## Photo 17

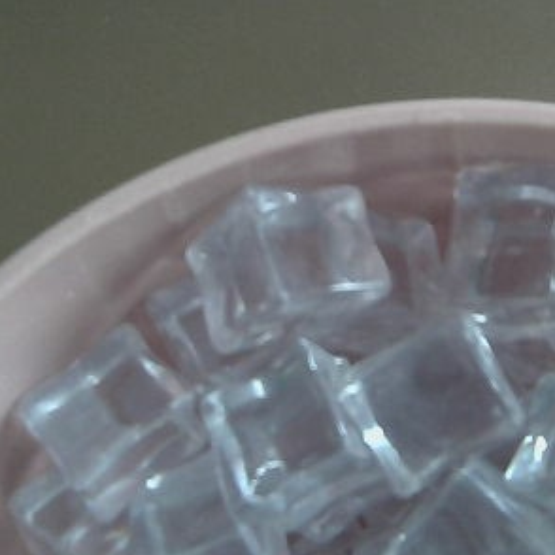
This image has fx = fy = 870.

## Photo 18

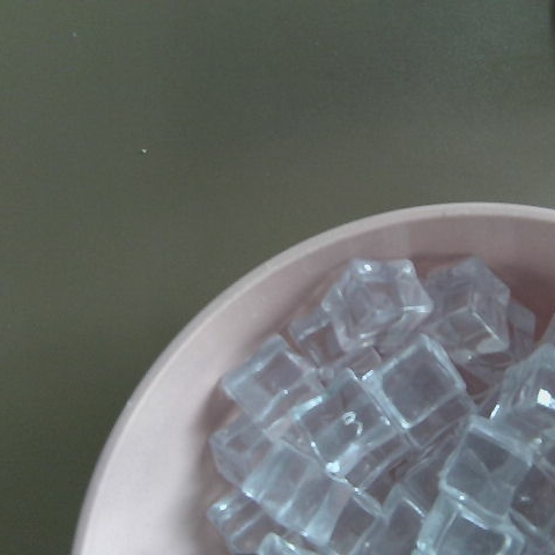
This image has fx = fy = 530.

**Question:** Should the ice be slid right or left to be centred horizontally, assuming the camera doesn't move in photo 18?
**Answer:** left

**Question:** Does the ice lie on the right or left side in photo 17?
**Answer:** left

